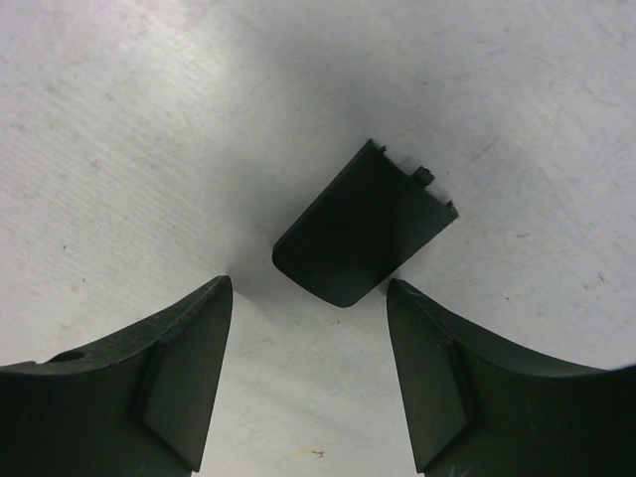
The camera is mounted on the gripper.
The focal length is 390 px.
- Report the depth value at pixel (242, 400).
- ~19.8 cm.
- How far off is pixel (446, 276) from whoever took this picture?
- ~14.5 cm.
- At what distance from the camera does pixel (575, 26) appear?
- ~9.8 cm.
- Say which is nearer to the lens: pixel (436, 260) or pixel (594, 17).
- Pixel (594, 17).
- Camera distance of pixel (119, 120)?
- ~12.0 cm.
- Please give distance of pixel (436, 260) from pixel (323, 366).
- ~7.4 cm.
- If you measured straight from pixel (242, 400) to pixel (594, 17) with a ruler, what would you get?
- ~20.2 cm.
